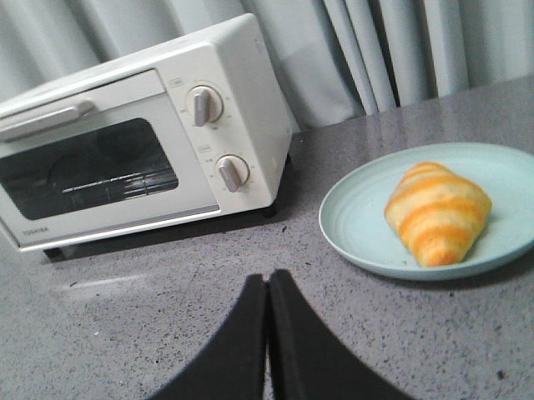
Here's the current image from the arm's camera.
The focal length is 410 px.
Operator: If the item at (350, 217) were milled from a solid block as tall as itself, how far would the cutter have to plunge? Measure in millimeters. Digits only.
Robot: 24
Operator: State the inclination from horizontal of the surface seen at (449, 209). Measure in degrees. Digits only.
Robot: 29
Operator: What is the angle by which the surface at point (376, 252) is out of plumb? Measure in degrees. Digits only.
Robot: 87
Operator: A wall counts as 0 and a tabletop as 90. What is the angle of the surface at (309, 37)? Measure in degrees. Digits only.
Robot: 4
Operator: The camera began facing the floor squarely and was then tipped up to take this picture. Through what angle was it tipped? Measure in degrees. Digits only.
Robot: 63
